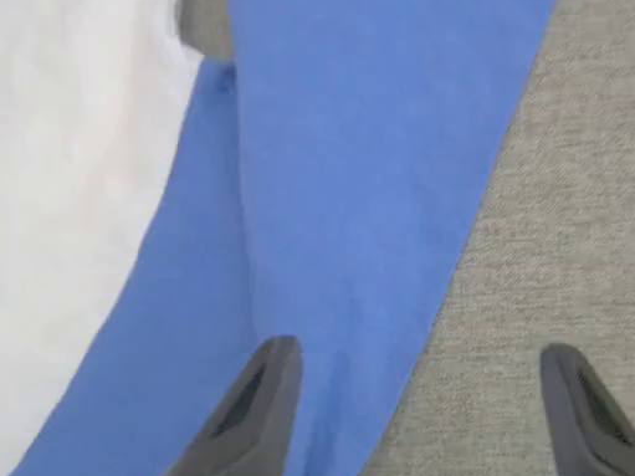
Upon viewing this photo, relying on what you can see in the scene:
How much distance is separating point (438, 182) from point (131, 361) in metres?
0.09

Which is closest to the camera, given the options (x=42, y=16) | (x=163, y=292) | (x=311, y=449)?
(x=311, y=449)

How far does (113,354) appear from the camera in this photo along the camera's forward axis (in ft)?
0.56

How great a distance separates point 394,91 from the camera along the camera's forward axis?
0.16 meters

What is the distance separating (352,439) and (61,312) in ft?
0.29

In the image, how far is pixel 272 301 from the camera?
0.500ft

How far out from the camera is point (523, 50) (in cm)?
15.8

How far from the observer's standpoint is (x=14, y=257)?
187 mm

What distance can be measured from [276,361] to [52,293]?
104 millimetres

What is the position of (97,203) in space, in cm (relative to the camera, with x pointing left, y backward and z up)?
(6.1, -18.3, 0.9)

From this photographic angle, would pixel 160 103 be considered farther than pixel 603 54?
Yes

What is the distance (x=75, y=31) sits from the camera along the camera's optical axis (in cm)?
20.2

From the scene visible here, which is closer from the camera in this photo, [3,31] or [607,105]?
[607,105]

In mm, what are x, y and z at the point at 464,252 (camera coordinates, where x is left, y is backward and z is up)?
(-36, -148, -4)

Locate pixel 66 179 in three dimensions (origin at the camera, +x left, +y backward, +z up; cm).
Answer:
(7.1, -18.8, 1.6)

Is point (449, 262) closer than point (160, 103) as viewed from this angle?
Yes

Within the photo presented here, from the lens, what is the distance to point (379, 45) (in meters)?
0.16

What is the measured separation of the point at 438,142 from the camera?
157mm

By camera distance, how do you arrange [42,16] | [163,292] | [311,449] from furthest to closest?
[42,16] > [163,292] > [311,449]

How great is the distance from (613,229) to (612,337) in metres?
0.03

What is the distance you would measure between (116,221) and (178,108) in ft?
0.12

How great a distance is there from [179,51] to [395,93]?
66 mm

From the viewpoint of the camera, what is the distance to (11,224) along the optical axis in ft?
0.62
